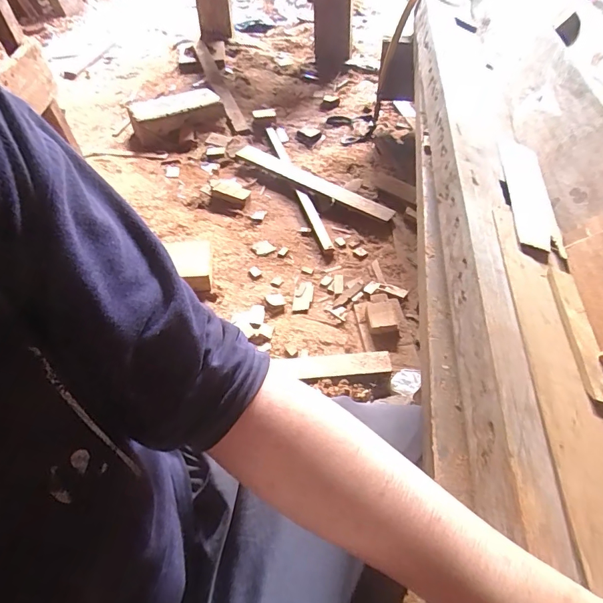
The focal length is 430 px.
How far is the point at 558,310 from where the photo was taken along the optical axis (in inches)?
18.06

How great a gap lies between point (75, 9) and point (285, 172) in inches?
69.14

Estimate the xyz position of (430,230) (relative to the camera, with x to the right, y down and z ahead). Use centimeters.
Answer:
(17.9, -9.9, 59.1)

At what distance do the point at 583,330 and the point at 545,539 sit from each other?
230 millimetres

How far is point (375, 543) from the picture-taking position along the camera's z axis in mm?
261

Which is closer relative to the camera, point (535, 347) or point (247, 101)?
point (535, 347)

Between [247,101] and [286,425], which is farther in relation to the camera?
[247,101]

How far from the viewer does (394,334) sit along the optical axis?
810mm

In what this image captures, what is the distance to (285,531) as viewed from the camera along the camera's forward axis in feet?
1.288

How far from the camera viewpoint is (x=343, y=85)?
61.72 inches

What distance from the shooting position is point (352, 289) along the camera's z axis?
0.905m

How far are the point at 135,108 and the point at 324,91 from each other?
0.658 m

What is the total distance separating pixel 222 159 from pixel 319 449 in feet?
3.770

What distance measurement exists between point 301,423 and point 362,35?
228.1 cm

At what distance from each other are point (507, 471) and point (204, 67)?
176.1 cm

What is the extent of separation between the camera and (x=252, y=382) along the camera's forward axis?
29.4 cm

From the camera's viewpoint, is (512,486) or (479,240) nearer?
(512,486)

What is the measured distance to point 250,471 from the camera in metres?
0.287

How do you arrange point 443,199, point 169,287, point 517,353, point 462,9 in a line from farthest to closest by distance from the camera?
point 462,9 → point 443,199 → point 517,353 → point 169,287

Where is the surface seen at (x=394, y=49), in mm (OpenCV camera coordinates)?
(249, -673, 1127)

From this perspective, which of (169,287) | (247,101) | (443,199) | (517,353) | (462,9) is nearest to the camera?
(169,287)

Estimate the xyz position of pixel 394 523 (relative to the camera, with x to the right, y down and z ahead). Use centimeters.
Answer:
(5.6, 13.4, 25.9)

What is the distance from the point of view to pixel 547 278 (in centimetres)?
48.8
